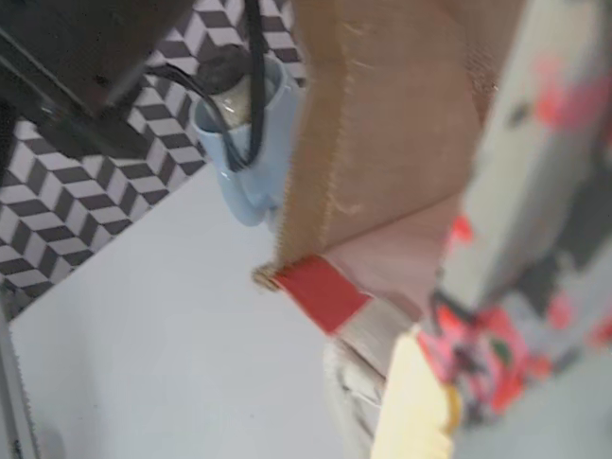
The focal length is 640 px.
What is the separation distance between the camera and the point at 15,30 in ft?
0.444

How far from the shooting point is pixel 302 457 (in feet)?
1.419

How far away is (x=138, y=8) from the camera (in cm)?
15.1

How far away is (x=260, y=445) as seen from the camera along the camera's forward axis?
44.8cm

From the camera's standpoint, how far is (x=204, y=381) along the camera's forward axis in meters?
0.491

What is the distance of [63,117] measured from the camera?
15.0cm

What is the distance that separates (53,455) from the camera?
508 mm

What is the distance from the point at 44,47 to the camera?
13.8 centimetres

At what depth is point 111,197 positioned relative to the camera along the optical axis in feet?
2.130
